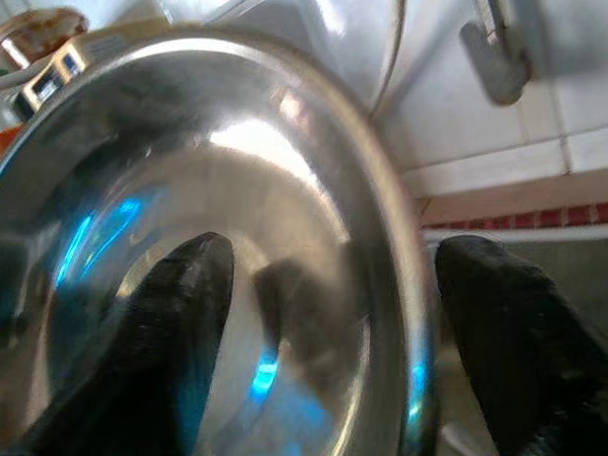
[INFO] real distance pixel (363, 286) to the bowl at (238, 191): 5.8 centimeters
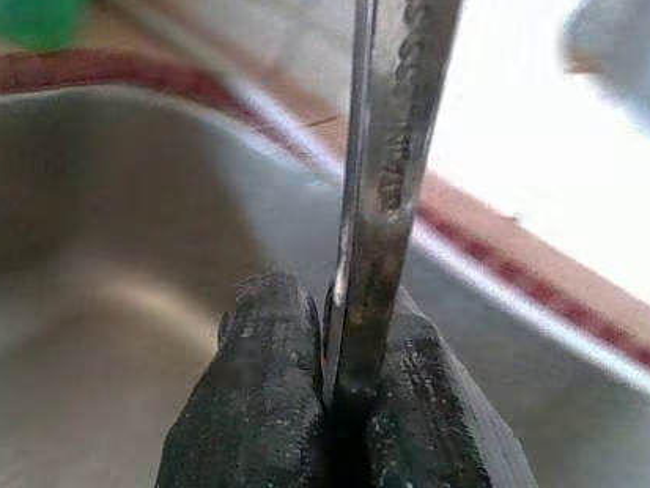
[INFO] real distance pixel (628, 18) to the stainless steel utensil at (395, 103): 28.1 centimeters
